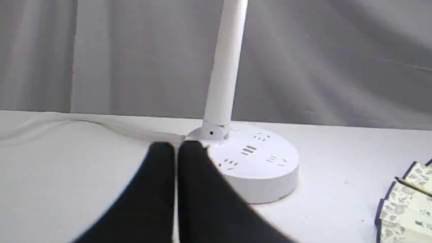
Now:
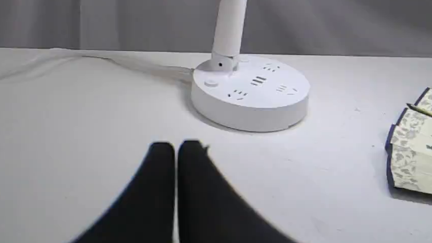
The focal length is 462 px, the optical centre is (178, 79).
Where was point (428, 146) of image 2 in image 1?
[417, 222]
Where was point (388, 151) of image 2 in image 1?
[378, 227]
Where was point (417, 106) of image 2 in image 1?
[405, 179]
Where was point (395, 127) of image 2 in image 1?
[384, 201]
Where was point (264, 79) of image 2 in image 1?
[254, 149]
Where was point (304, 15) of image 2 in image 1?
[294, 83]
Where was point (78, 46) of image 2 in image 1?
[69, 110]
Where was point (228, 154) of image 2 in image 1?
hidden
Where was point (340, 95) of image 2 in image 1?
[329, 167]
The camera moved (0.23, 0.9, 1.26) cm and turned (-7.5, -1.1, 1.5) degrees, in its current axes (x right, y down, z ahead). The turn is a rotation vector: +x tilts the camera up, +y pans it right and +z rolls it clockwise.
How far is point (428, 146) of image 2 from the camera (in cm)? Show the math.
Match in image 1: (417, 222)
Lens distortion: small
Without the rotation = (417, 222) rotated by (7.5, 1.1, -1.5) degrees = (424, 153)
Shift in y = 153 − 146 = 7 px, too small to triangulate
Depth by eye ≈ 50.4 cm
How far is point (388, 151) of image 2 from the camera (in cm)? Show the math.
Match in image 1: (378, 227)
Lens distortion: small
Without the rotation = (378, 227) rotated by (7.5, 1.1, -1.5) degrees = (385, 158)
Shift in y = 158 − 151 = 7 px, too small to triangulate
Depth by eye ≈ 49.0 cm
